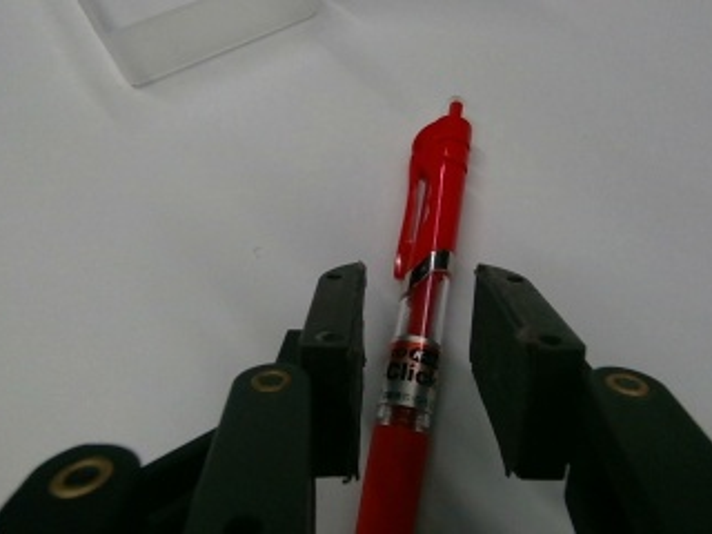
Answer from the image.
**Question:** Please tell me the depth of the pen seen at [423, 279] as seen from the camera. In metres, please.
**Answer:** Approximately 0.098 m

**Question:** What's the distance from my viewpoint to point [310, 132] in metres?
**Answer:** Approximately 0.149 m

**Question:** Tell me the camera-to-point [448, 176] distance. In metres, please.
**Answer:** Approximately 0.130 m

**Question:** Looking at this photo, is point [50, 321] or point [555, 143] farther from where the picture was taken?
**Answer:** Point [555, 143]

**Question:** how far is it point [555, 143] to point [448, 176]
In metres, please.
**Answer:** Approximately 0.040 m

